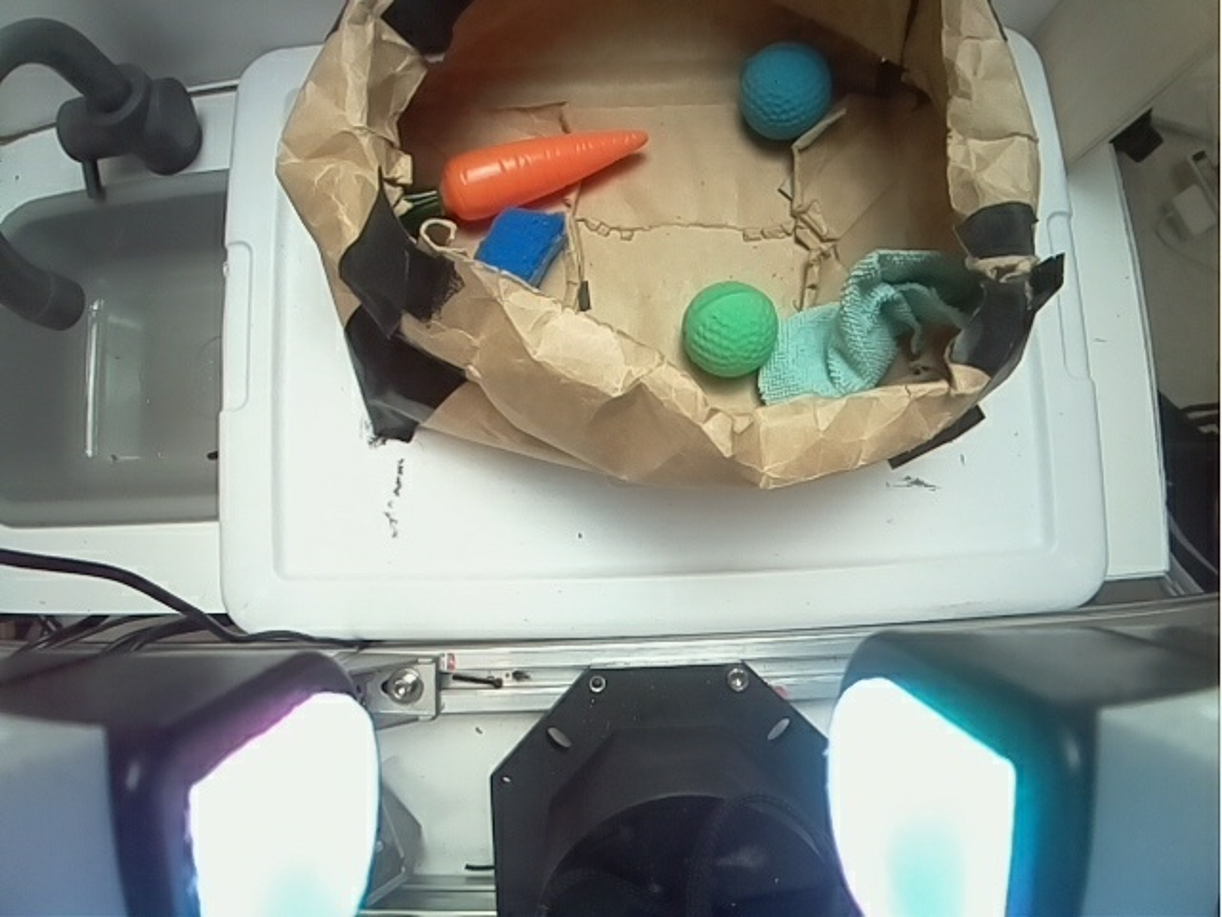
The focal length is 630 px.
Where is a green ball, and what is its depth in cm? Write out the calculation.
Pixel: (730, 331)
Edge pixels: (729, 281), (729, 379)
Size in pixels = 379 - 281 = 98 px
True size ≈ 4.2 cm
Depth = focal length · true size / size in pixels = 630 · 4.2 / 98 = 27.0 cm
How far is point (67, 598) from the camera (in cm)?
28.2
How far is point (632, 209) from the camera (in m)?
0.298
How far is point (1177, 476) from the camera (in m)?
0.283
